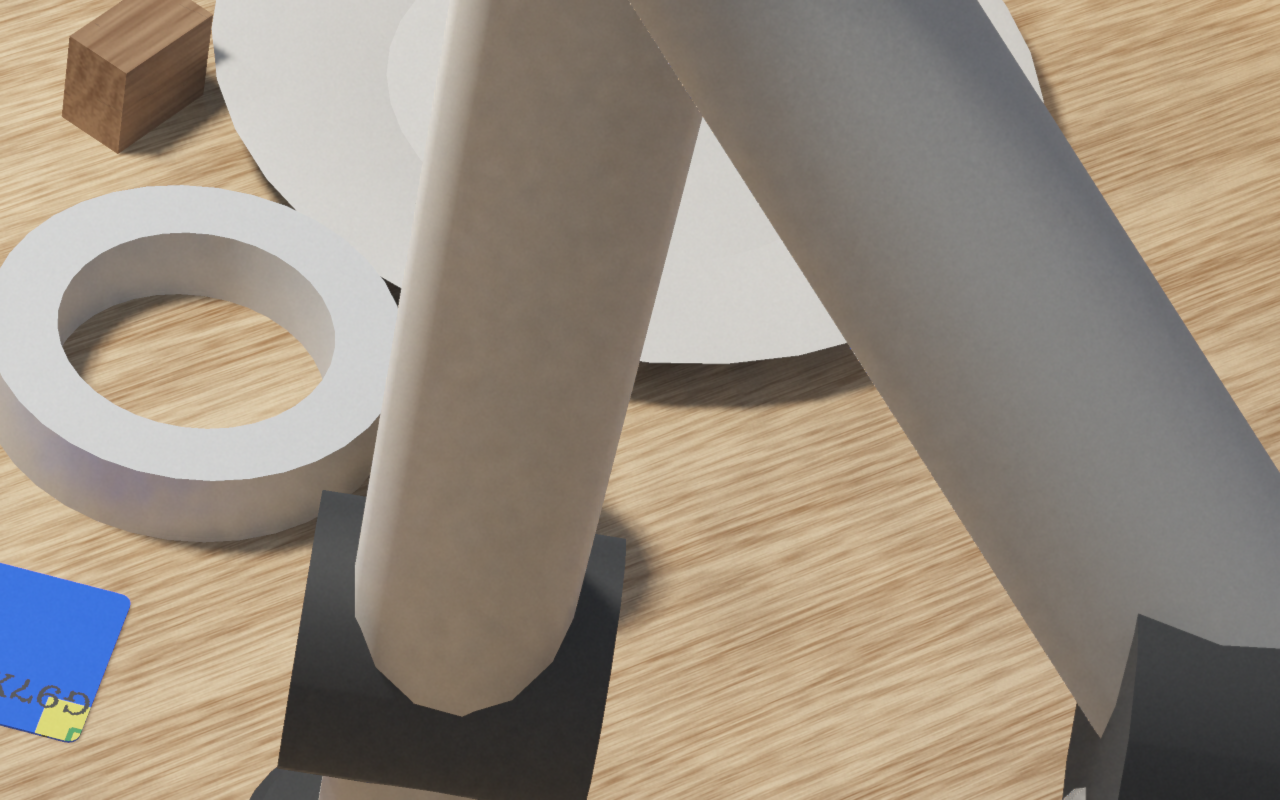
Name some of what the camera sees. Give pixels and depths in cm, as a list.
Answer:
- block (135, 68): 146.1 cm

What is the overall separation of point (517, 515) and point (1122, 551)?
0.254m

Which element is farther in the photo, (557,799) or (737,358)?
(737,358)

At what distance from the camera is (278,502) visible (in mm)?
1376

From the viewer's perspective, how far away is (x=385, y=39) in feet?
5.006

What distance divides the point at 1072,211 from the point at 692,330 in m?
0.575

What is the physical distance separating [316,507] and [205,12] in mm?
174

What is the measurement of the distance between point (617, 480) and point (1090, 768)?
1.756ft

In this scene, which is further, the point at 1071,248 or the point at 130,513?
the point at 130,513

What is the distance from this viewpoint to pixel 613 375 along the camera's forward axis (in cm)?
105.6

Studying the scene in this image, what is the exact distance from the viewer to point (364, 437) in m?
1.386

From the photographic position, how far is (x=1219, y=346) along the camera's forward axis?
4.900 ft

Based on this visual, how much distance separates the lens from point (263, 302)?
143.9 cm

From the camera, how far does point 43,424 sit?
53.80 inches

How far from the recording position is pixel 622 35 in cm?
92.6

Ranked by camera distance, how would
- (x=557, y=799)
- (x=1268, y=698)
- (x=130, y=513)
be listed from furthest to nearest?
(x=130, y=513) > (x=557, y=799) > (x=1268, y=698)

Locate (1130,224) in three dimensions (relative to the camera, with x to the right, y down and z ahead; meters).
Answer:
(0.146, -0.052, 1.525)

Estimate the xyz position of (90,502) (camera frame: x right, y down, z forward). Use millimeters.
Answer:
(-147, 27, 1374)
